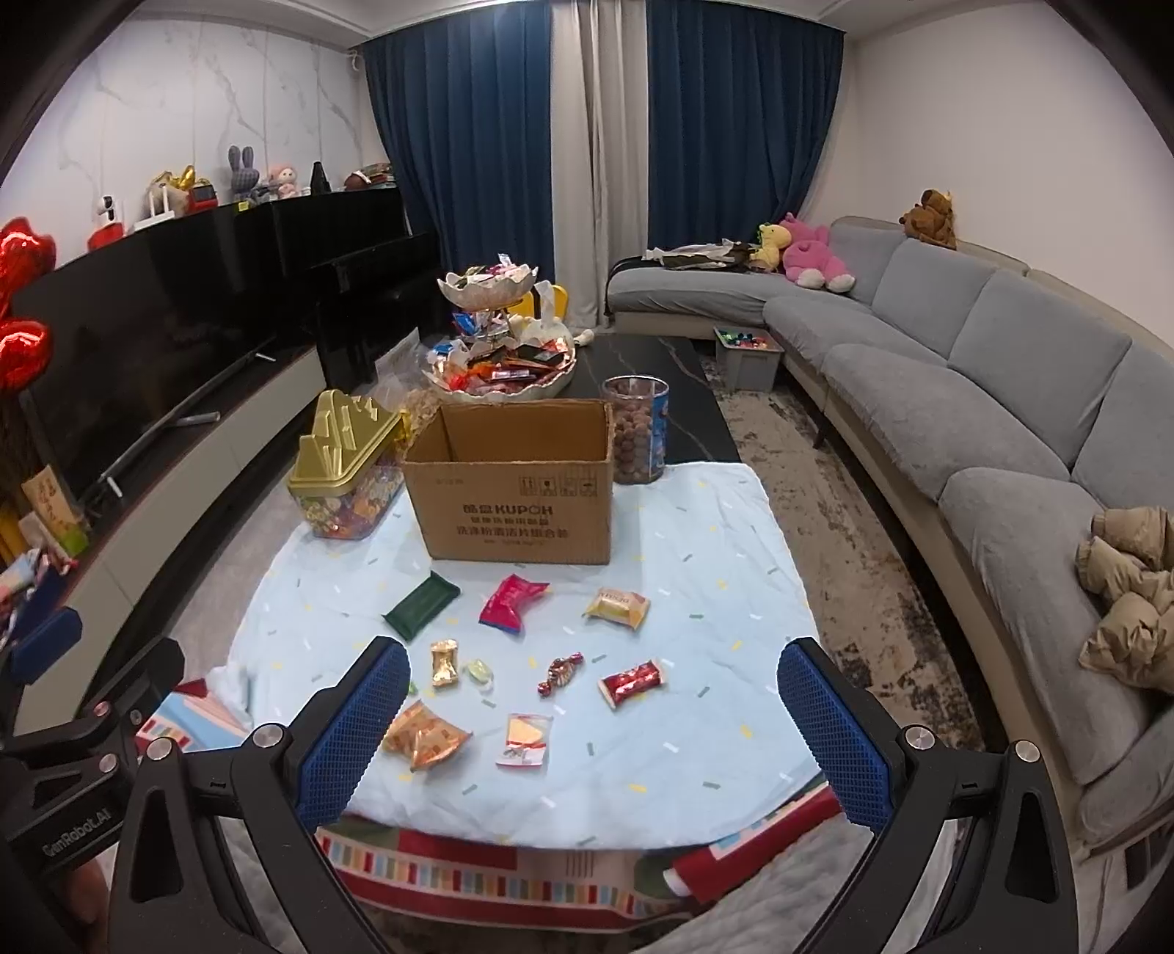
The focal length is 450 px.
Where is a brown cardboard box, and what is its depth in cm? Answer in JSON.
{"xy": [503, 481], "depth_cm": 47.0}
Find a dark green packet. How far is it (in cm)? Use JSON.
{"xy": [434, 594], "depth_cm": 50.1}
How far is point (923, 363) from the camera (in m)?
1.147
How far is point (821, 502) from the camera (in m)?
1.253
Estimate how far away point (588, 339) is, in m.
1.172
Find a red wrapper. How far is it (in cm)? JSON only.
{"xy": [646, 677], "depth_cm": 40.4}
